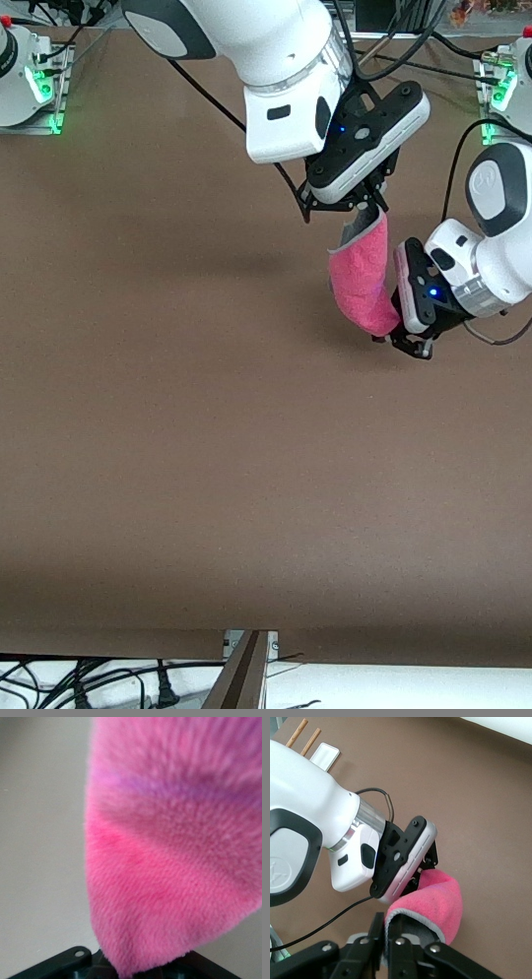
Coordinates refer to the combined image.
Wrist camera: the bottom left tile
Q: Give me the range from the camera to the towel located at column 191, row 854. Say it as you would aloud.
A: Ten centimetres.
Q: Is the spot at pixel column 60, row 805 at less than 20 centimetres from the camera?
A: No.
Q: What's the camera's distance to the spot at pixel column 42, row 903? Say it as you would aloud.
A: Thirty centimetres.
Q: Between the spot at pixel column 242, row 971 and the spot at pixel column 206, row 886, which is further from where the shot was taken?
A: The spot at pixel column 242, row 971.
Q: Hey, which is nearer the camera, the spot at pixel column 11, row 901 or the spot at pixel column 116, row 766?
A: The spot at pixel column 116, row 766.
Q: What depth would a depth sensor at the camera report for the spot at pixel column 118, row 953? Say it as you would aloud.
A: Nine centimetres.
